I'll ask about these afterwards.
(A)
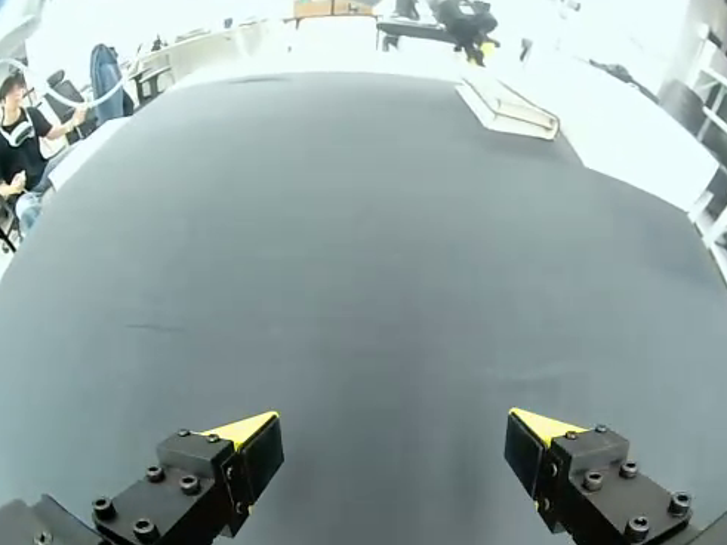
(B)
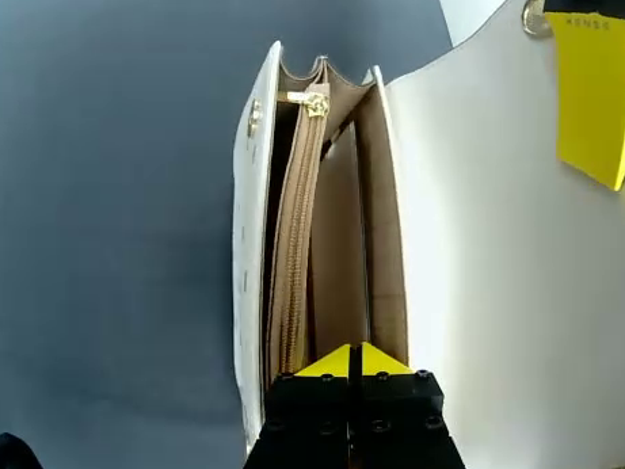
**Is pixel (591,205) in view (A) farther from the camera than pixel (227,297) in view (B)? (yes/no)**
Yes

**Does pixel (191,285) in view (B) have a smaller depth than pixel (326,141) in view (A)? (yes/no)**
Yes

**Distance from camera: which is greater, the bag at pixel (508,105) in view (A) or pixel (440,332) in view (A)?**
bag at pixel (508,105) in view (A)

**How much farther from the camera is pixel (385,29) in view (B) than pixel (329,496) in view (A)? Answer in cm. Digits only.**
16.1

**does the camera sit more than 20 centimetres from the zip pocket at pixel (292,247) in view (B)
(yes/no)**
No

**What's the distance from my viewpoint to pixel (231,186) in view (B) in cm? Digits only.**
21.8

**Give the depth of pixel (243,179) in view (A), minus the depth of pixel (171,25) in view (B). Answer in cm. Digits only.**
12.7

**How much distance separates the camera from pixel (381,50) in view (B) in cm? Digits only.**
30.2

